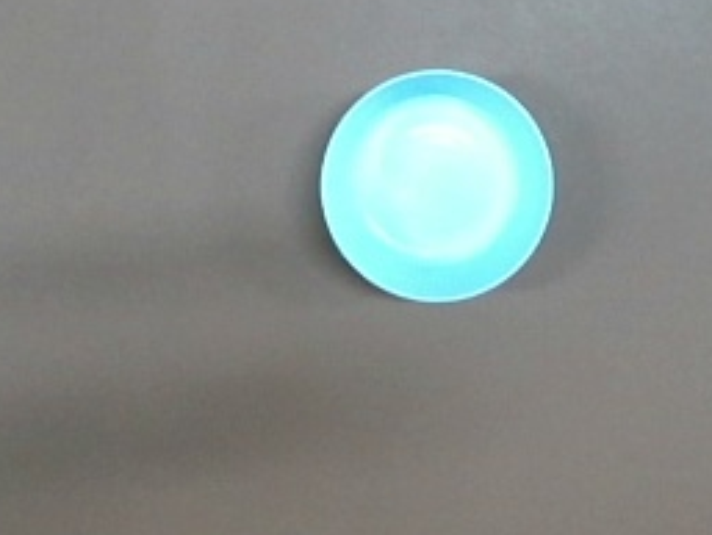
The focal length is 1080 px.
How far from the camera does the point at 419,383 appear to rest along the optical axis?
24.14 inches

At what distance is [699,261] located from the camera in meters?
0.593

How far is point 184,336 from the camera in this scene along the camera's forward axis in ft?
2.015

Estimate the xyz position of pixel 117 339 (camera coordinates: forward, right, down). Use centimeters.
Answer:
(61.6, -13.5, 4.1)

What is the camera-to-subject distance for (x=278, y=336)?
0.612 m

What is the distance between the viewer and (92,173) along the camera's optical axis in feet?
1.974

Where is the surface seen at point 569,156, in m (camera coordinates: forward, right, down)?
(0.587, 0.118, -0.061)

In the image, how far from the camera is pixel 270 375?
2.020 feet

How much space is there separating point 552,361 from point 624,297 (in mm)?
54

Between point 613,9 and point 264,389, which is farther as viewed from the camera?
point 264,389

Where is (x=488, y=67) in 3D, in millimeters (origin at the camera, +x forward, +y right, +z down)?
(581, 73, -109)

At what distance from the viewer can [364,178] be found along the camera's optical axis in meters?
0.591

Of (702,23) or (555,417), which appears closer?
(702,23)

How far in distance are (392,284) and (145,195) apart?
0.147m

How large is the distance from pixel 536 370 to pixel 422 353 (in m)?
0.065

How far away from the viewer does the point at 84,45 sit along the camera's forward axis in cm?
59.0

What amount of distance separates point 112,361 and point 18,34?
0.189m

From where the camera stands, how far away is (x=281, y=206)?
1.969 feet

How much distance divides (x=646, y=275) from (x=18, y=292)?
355 millimetres

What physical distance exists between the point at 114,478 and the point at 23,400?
0.226 ft
